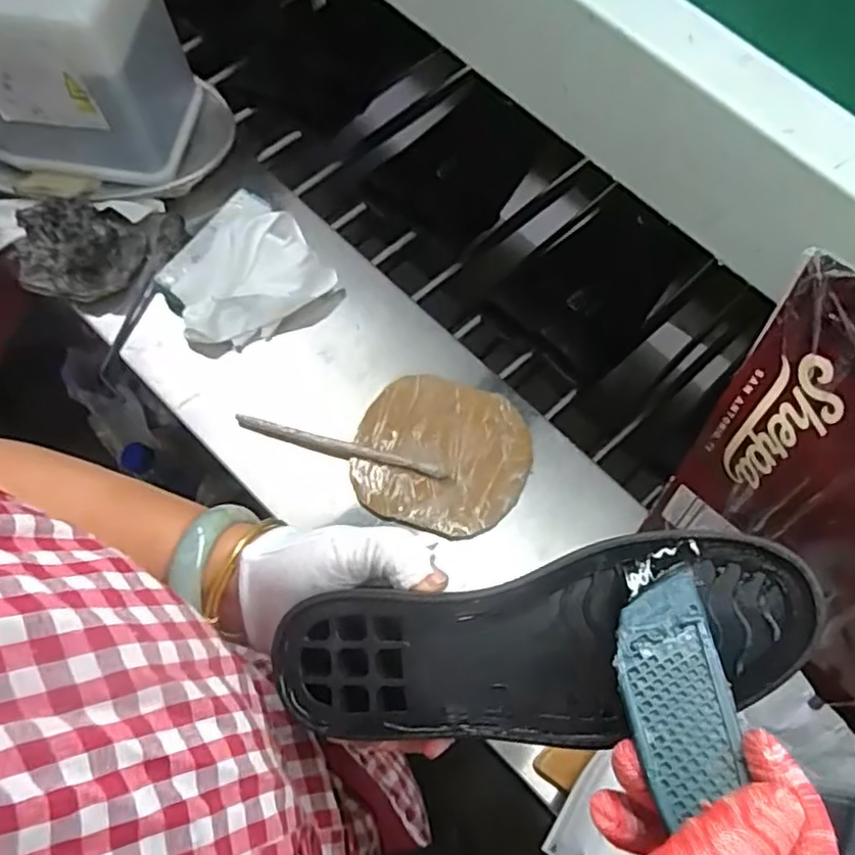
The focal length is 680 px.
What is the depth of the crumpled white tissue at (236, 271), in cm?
65.6
